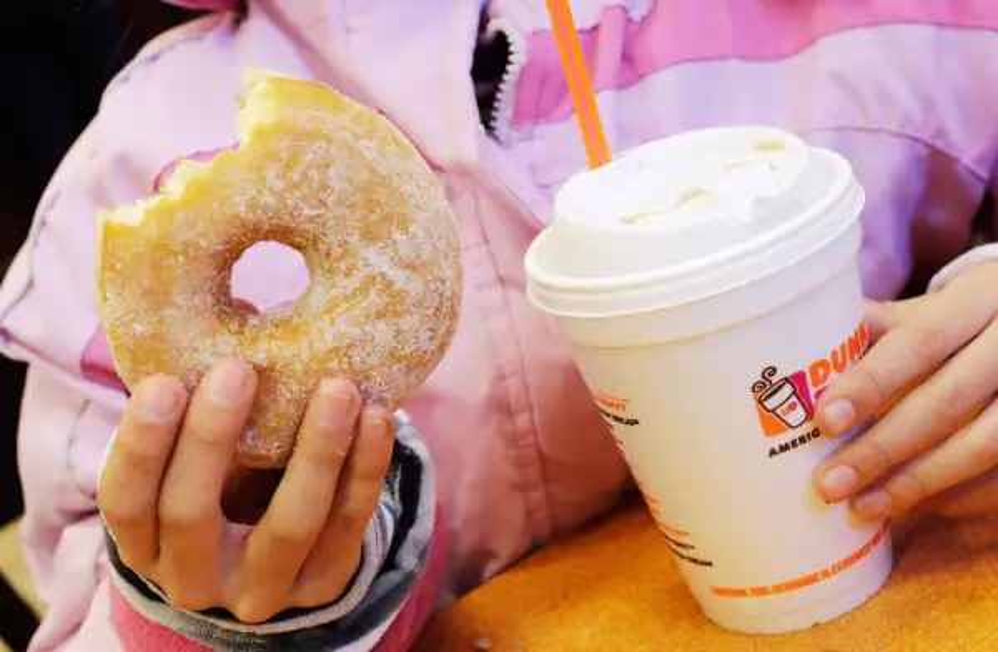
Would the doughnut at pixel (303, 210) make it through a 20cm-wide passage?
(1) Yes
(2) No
(1) Yes
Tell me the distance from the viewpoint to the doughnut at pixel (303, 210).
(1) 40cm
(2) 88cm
(1) 40cm
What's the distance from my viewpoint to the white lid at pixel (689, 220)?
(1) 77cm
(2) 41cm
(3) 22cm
(2) 41cm
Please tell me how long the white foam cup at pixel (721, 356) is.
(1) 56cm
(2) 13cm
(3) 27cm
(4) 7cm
(2) 13cm
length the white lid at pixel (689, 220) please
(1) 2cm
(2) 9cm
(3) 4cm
(2) 9cm
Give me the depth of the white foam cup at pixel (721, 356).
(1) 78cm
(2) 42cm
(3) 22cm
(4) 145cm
(2) 42cm
